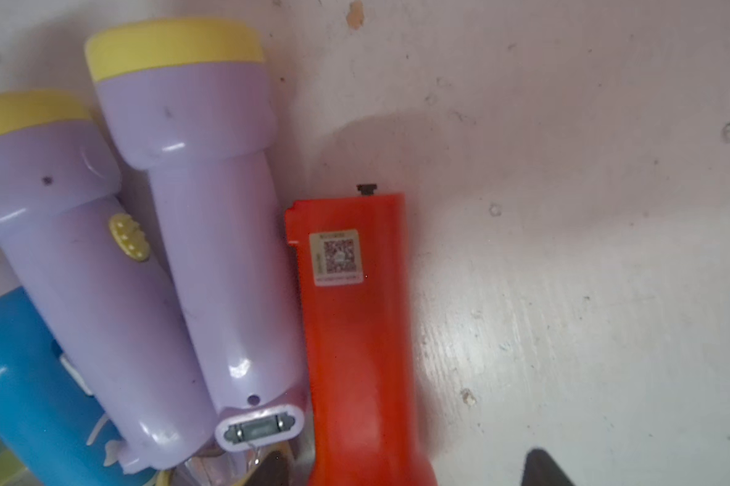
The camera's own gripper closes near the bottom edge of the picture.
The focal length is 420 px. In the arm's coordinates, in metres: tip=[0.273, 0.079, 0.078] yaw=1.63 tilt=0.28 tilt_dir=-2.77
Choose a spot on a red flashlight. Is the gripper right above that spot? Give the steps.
Red flashlight: at (356, 356)
Going straight down, the gripper lands at: (425, 344)
Error right in the image ≈ -0.018 m
Error up in the image ≈ 0.011 m (as if seen from straight overhead; perspective puts the point's pixel below the landing spot)
Image right, in the arm's axes = (cos(yaw), sin(yaw)) = (cos(1.63), sin(1.63)) = (-0.059, 0.998)
Image up, in the arm's axes = (-sin(yaw), cos(yaw)) = (-0.998, -0.059)
Move = error right × image right + error up × image up = -0.018 × (-0.059, 0.998) + 0.011 × (-0.998, -0.059) = (-0.010, -0.019) m
Goal = tip + move = (0.273, 0.079) + (-0.010, -0.019) = (0.263, 0.060) m
Length of the move = √((-0.010)² + (-0.019)²) = 0.021 m
Lined up (within 0.02 m)? 0.021 ≥ 0.02, so no
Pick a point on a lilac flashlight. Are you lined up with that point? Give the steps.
Lilac flashlight: at (215, 253)
Going straight down, the gripper lands at: (425, 344)
Error right in the image ≈ -0.060 m
Error up in the image ≈ 0.041 m
Image right, in the arm's axes = (cos(yaw), sin(yaw)) = (cos(1.63), sin(1.63)) = (-0.059, 0.998)
Image up, in the arm's axes = (-sin(yaw), cos(yaw)) = (-0.998, -0.059)
Move = error right × image right + error up × image up = -0.060 × (-0.059, 0.998) + 0.041 × (-0.998, -0.059) = (-0.037, -0.062) m
Goal = tip + move = (0.273, 0.079) + (-0.037, -0.062) = (0.236, 0.017) m
Length of the move = √((-0.037)² + (-0.062)²) = 0.072 m
Lined up (within 0.02 m)? 0.072 ≥ 0.02, so no
